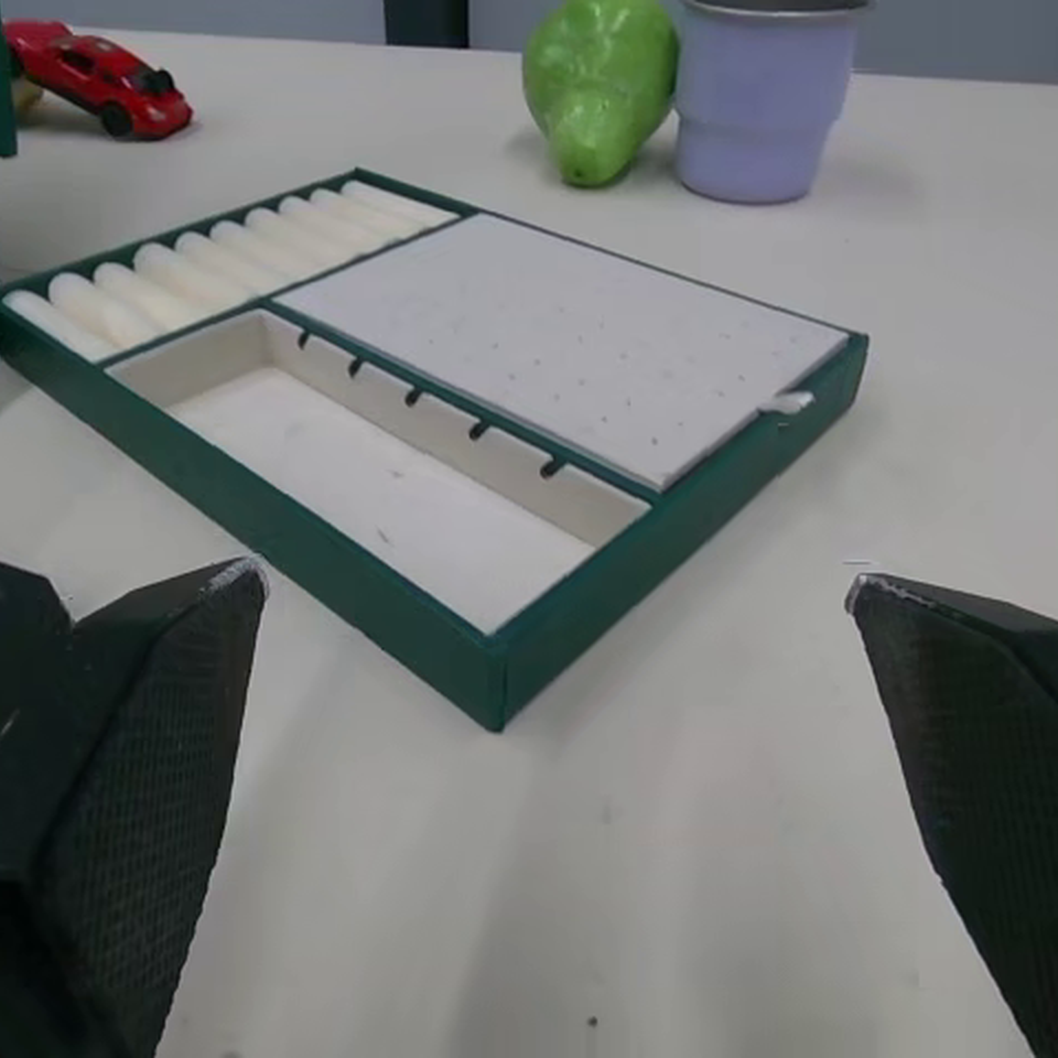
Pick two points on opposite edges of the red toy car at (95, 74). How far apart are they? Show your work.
Physical size ≈ 3.7 cm
Edges: (78, 105), (113, 44)
Size in the image = √((113 − 78)² + (105 − 44)²) = 70 px
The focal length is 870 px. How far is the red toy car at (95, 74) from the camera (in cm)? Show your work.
Distance from the camera = focal length × physical size / size in the image = 870 × 3.7 / 70 = 46.0 cm
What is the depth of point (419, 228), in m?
0.31
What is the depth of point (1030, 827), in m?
0.07
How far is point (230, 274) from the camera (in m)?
0.28
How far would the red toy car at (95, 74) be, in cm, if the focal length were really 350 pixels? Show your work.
Distance from the camera = focal length × physical size / size in the image = 350 × 3.7 / 70 = 18.5 cm
